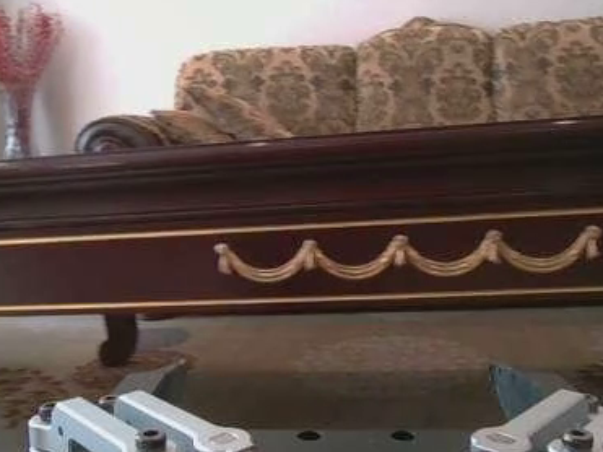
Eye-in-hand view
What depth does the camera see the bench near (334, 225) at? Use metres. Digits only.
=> 0.77
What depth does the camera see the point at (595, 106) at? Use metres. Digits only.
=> 2.26
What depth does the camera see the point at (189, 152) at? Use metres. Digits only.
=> 0.76
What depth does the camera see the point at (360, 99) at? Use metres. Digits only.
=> 2.52
